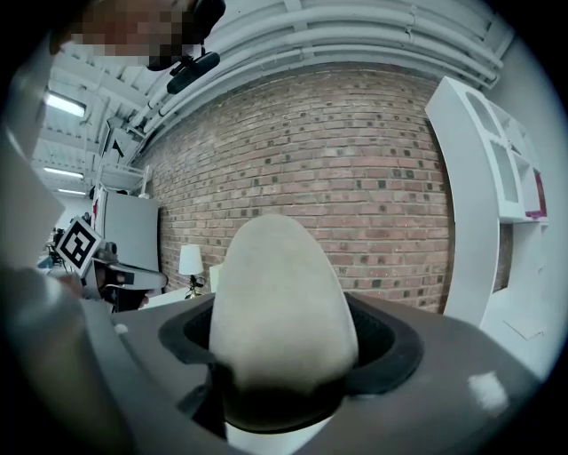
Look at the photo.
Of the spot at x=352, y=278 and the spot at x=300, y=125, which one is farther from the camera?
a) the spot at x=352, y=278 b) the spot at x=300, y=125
b) the spot at x=300, y=125
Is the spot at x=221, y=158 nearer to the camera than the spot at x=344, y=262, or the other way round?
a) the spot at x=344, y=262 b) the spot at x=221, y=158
a) the spot at x=344, y=262
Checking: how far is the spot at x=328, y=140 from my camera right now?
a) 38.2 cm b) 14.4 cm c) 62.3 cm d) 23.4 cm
c) 62.3 cm
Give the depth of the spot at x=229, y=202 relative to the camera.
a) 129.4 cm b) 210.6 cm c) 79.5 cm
c) 79.5 cm
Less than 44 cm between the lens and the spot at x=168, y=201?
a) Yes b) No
b) No
